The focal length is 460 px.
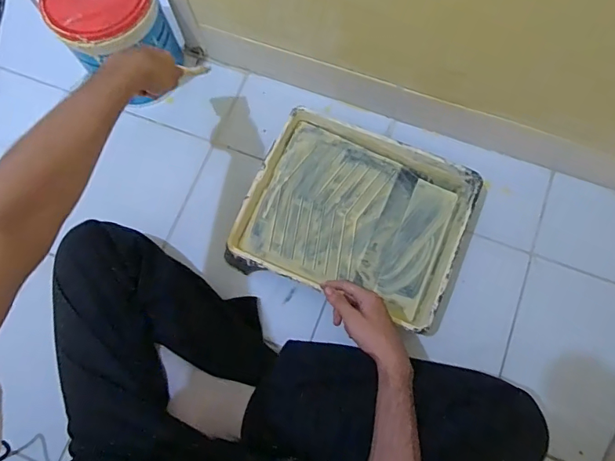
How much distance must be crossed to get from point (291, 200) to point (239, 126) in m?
0.196

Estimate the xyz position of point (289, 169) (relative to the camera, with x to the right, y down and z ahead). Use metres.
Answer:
(-0.031, -0.104, 0.785)

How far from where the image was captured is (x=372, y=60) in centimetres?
70.9

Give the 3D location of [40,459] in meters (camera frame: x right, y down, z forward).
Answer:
(-0.414, 0.355, 0.712)

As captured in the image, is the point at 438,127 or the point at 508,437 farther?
the point at 438,127

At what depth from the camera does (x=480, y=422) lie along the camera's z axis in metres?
0.606

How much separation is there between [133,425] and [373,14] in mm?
658

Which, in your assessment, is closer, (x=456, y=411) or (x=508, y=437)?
(x=508, y=437)

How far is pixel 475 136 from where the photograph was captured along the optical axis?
2.678ft

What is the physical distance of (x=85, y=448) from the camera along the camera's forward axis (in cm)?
62.2

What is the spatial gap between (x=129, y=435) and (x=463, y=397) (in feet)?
1.515

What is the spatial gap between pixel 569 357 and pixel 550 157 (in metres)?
0.330

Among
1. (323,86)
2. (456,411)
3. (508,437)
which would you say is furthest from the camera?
(323,86)

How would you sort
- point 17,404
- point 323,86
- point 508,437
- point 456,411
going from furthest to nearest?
point 323,86 → point 17,404 → point 456,411 → point 508,437

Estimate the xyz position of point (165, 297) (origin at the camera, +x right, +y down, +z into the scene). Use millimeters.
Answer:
(-218, 103, 703)

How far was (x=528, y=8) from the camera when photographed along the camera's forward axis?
21.43 inches

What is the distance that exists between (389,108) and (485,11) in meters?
0.281

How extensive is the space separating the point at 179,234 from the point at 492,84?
1.837ft

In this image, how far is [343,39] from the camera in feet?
2.287

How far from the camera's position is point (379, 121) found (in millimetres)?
860

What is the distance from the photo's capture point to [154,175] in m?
0.823

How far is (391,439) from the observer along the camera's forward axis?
1.747 feet
